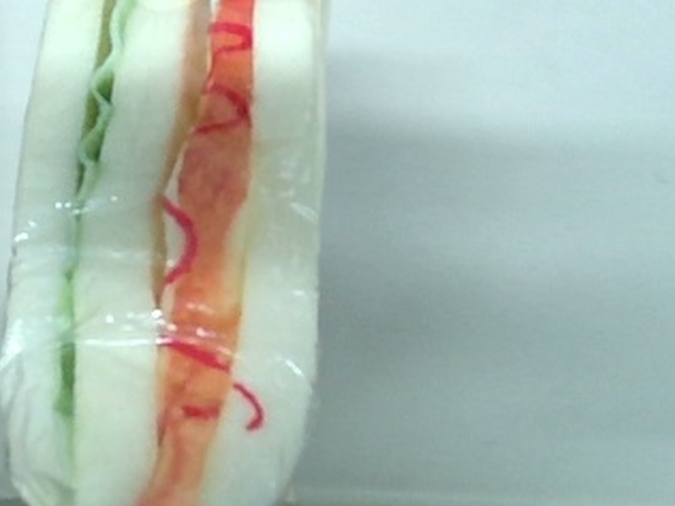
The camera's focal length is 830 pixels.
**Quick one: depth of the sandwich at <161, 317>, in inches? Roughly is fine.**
Roughly 5 inches.

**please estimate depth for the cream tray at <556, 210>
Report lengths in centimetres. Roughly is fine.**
It's 34 centimetres away.

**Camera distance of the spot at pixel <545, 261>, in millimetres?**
Roughly 350 millimetres from the viewpoint.

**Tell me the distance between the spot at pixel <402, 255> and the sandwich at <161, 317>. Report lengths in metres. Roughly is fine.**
Best guess: 0.23 metres.

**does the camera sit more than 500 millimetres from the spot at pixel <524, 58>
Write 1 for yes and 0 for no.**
0

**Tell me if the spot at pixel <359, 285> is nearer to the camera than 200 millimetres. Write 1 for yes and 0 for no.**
0

